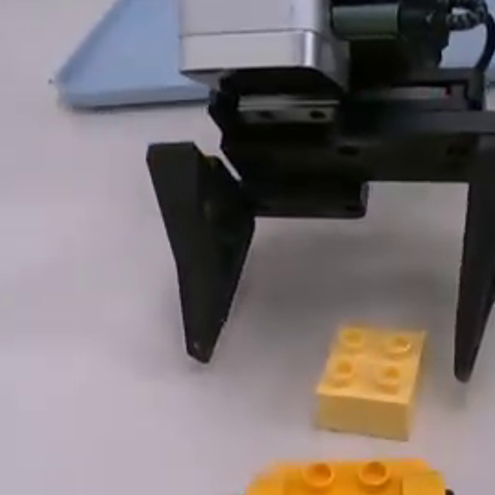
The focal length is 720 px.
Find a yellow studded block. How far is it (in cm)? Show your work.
Position in the image: (368, 385)
Endpoints: (360, 432), (376, 330)
Size in the image = √((376 − 360)² + (432 − 330)²) = 103 px
Physical size ≈ 3.7 cm
Depth = focal length × physical size ÷ size in the image = 720 × 3.7 ÷ 103 = 25.9 cm
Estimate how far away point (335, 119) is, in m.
0.248
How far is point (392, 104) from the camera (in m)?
0.247
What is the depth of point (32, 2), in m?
0.671
